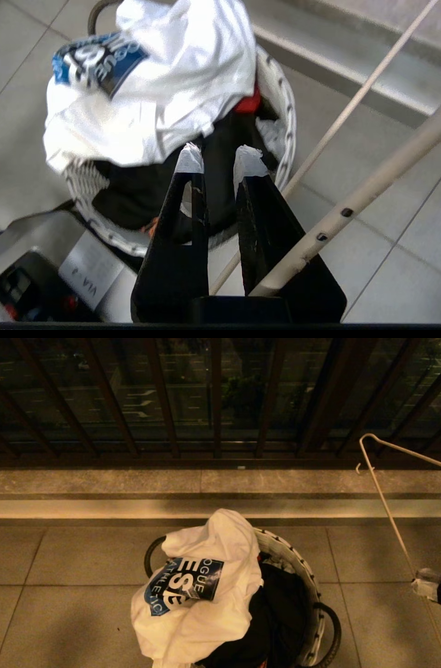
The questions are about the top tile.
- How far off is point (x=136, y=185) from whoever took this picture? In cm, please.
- 47.4 centimeters
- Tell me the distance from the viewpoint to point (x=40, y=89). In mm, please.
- 926 millimeters
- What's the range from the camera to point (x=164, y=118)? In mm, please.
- 403 millimeters
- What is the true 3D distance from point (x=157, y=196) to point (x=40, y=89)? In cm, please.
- 74.4 centimeters
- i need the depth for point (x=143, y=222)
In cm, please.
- 45.8 centimeters
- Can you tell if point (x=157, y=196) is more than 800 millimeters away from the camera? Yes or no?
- no
